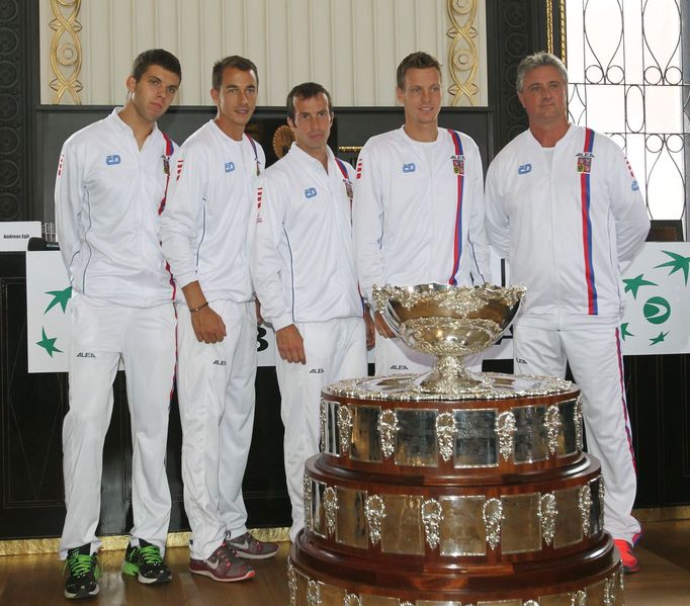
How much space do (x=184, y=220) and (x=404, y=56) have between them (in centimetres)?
259

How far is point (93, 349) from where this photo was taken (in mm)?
3082

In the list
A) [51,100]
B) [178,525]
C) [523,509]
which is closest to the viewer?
[523,509]

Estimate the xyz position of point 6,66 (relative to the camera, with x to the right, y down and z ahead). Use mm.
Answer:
(-1821, -1274, 4961)

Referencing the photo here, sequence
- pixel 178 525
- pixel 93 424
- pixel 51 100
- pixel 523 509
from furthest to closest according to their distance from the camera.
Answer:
pixel 51 100 > pixel 178 525 > pixel 93 424 > pixel 523 509

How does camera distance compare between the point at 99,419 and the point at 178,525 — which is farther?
the point at 178,525

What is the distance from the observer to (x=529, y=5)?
210 inches

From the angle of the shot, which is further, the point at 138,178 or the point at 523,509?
the point at 138,178

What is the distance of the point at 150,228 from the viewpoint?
10.4 ft

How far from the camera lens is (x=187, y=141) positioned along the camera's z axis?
331 cm

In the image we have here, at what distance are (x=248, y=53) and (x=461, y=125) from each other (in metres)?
1.28

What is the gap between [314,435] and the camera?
3143 mm

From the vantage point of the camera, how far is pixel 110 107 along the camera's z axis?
5.02m

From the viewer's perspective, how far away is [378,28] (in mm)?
5328

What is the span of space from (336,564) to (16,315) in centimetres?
215

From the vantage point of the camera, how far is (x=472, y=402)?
1.84 m

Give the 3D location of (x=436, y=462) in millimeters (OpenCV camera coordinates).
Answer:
(183, 320, 1847)

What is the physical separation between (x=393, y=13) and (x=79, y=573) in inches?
143

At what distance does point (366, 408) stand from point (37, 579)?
1.89m

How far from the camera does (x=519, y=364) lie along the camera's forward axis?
3.21 meters

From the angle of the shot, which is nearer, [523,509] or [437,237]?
[523,509]

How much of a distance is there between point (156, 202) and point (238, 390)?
2.39ft

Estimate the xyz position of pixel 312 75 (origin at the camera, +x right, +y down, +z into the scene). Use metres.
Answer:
(-0.19, -1.31, 5.29)
